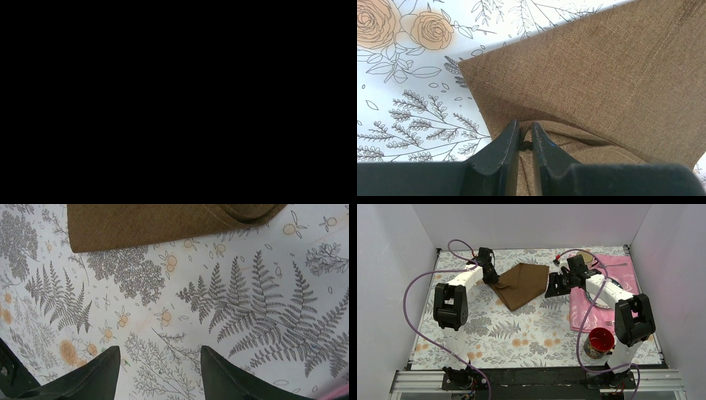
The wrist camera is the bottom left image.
Input: How far is the fingertip position from the napkin located at <167, 204> (inches)? No need to be exact.
Output: 6 inches
